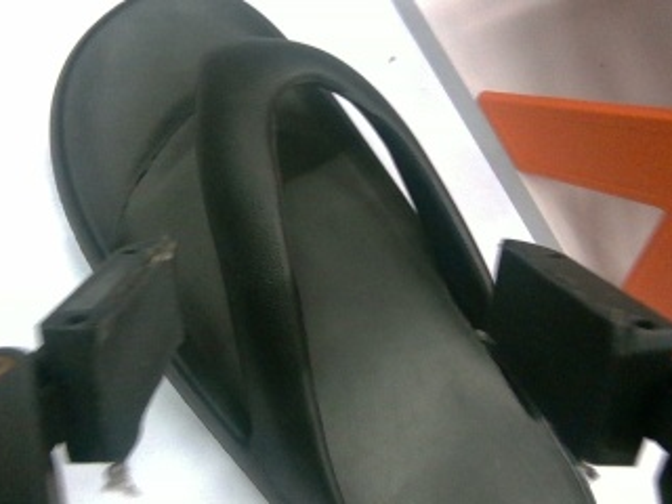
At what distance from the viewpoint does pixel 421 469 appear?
15.2 centimetres

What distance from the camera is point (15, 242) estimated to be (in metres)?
0.164

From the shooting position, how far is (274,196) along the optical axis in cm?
10.5

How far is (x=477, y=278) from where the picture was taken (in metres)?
0.170

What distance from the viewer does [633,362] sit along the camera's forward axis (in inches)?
2.80

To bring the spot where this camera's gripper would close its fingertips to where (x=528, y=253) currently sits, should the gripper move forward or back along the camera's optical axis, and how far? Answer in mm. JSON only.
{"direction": "back", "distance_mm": 20}

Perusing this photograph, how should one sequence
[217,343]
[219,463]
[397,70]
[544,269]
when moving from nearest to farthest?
1. [544,269]
2. [217,343]
3. [219,463]
4. [397,70]

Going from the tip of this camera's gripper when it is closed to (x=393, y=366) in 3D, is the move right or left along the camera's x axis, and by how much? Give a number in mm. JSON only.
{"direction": "right", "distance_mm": 21}

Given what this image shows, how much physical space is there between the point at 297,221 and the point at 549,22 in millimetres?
169

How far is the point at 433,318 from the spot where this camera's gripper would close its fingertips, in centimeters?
7.0

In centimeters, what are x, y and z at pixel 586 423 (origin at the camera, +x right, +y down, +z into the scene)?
(3.9, 2.7, 7.5)

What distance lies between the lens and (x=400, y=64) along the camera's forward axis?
0.721ft

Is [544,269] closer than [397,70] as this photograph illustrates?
Yes

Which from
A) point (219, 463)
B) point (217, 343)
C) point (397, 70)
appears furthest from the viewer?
point (397, 70)

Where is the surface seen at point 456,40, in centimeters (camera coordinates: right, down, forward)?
(5.5, -9.8, 21.7)

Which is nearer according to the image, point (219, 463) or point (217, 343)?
point (217, 343)

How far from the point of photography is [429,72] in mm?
222

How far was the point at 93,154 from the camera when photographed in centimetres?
15.9

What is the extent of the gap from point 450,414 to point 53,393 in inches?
5.23

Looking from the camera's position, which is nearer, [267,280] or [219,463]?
[267,280]

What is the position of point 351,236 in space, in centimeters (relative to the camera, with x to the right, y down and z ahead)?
(0.5, -0.6, 17.2)

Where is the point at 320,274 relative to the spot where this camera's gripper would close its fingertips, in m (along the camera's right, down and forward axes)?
(-0.005, 0.000, 0.052)

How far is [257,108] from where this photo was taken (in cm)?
11.4

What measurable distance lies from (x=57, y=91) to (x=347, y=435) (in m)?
0.163

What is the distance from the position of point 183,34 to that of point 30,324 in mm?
128

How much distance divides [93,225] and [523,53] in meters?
0.208

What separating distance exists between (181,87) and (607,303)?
0.159 metres
